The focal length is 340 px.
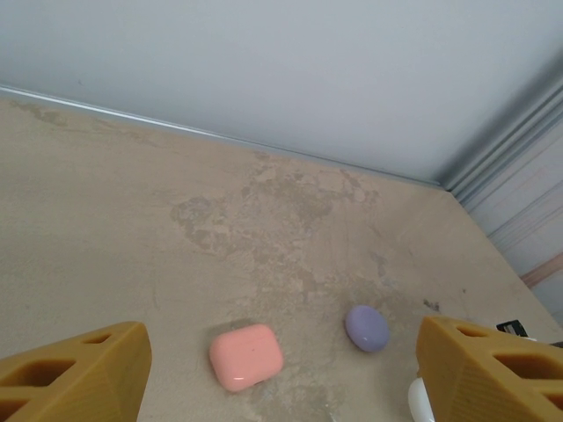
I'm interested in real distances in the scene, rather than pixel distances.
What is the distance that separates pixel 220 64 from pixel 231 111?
0.09 metres

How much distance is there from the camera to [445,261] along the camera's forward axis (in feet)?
1.85

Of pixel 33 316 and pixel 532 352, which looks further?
pixel 33 316

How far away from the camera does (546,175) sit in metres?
0.70

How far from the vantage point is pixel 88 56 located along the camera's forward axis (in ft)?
1.49

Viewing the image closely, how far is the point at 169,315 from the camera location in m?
0.29

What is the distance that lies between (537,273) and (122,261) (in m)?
0.78

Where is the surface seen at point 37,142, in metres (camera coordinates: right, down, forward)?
(-0.243, -0.067, 0.343)

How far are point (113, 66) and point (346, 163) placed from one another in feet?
1.41

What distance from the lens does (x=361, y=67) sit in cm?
58.2

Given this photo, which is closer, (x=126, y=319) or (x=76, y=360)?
(x=76, y=360)

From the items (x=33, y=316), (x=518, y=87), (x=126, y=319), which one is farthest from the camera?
(x=518, y=87)

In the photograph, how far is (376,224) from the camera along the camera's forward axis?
541mm

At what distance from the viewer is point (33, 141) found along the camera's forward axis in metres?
0.34

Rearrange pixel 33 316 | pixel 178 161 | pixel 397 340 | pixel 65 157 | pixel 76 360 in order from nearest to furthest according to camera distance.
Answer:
pixel 76 360
pixel 33 316
pixel 65 157
pixel 397 340
pixel 178 161

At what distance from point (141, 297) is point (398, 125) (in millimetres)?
618

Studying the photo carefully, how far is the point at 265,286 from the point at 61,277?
182 millimetres

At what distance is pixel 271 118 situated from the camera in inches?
24.16

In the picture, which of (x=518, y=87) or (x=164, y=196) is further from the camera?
(x=518, y=87)

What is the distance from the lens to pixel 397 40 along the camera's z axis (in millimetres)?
559

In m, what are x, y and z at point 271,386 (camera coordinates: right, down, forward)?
(-0.005, 0.149, 0.285)

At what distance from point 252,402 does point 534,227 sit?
2.342ft

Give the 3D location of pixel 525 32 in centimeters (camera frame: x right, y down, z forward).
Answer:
(45.2, -32.2, 61.9)
